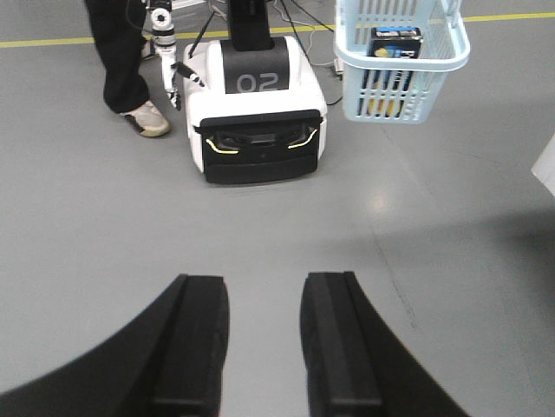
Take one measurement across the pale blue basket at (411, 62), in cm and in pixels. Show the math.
Actual span ≈ 20.5 cm
Opposite edges: (343, 62), (466, 62)
Apparent span = 466 − 343 = 123 px
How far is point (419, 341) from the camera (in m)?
1.132
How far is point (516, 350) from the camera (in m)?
1.125
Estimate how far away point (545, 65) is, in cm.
215.8
